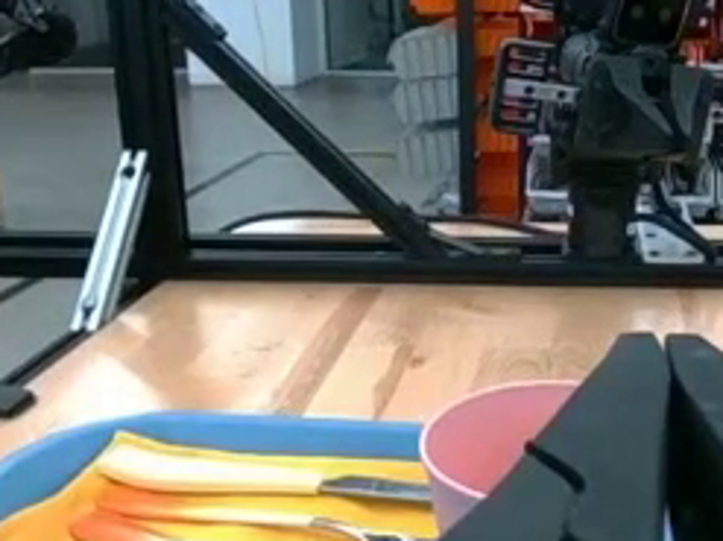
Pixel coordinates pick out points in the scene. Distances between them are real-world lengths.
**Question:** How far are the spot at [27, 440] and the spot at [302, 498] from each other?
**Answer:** 17.2 cm

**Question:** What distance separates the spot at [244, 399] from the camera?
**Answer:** 57.2 cm

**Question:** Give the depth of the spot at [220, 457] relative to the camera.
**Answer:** 48.3 cm

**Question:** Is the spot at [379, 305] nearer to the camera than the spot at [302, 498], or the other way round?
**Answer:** the spot at [302, 498]

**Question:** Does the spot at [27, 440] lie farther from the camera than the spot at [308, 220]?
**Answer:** no

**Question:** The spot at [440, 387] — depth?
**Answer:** 56.3 cm

